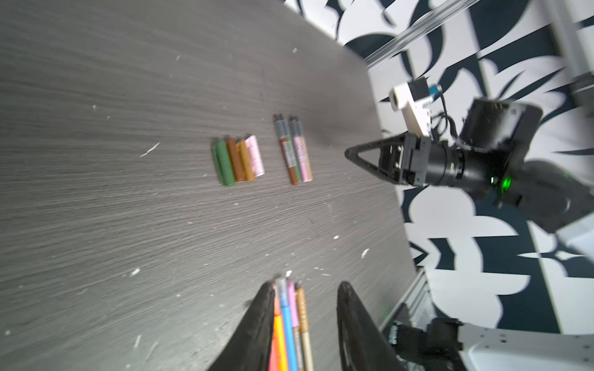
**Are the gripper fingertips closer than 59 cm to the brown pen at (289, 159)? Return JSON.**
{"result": true}

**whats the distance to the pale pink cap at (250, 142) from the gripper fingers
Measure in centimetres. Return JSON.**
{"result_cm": 25.5}

